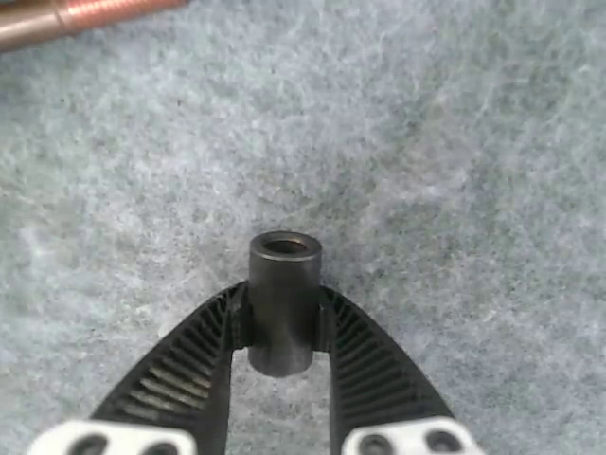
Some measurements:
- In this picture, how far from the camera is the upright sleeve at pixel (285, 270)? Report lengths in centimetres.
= 10.6
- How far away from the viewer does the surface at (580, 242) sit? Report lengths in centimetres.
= 12.9
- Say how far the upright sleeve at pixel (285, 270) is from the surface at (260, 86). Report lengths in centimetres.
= 5.1
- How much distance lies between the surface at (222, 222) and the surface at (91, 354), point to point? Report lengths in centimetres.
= 6.1
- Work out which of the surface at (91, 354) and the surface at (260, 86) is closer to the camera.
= surface at (260, 86)
